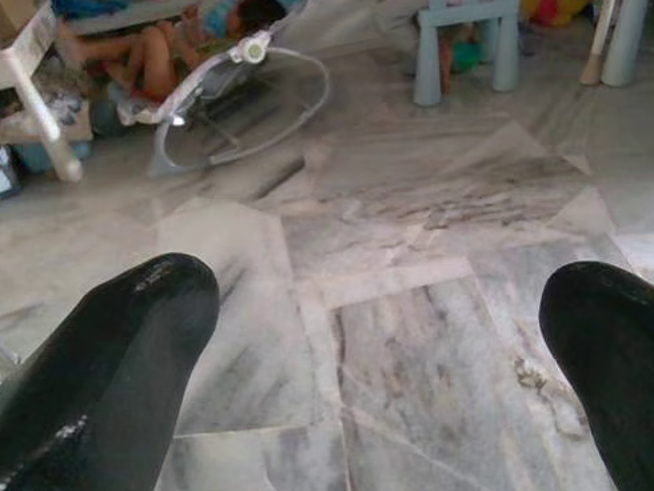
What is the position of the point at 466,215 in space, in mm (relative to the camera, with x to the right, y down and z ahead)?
(326, -69, 1267)

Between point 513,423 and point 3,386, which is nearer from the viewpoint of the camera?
point 3,386

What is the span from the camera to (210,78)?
1.528m

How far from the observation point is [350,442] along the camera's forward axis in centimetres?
90.7

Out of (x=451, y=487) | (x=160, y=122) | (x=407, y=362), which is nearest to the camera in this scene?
(x=451, y=487)

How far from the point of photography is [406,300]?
1.107 m

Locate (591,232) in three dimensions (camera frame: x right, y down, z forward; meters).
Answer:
(0.574, -0.027, 1.159)

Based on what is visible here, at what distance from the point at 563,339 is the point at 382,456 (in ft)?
2.800

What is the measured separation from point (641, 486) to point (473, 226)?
1199mm

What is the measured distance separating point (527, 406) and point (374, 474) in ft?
0.915

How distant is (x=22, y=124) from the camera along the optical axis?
5.289ft

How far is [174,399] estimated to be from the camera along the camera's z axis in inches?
3.43

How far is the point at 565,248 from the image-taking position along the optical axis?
113.5cm

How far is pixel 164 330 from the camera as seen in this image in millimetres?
80

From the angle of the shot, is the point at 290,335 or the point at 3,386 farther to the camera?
the point at 290,335

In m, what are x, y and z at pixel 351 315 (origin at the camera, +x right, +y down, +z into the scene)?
(0.050, 0.143, 1.103)

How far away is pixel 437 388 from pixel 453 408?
0.047 m

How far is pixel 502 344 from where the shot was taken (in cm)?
98.8

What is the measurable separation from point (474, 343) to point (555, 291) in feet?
3.112

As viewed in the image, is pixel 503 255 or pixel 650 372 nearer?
pixel 650 372

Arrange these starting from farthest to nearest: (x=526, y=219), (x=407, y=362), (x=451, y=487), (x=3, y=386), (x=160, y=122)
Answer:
(x=160, y=122), (x=526, y=219), (x=407, y=362), (x=451, y=487), (x=3, y=386)

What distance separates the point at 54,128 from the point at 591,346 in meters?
1.773

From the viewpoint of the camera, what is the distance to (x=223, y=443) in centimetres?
95.2
